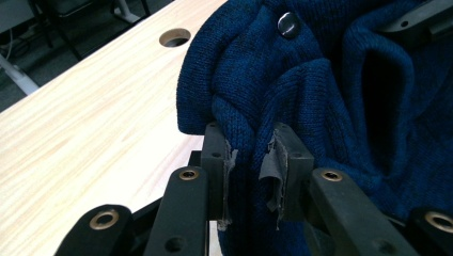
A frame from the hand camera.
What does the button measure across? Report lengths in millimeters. That'd be about 12 millimeters.
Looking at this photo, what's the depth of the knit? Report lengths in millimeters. I'd estimate 88 millimeters.
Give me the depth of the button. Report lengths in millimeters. Around 121 millimeters.
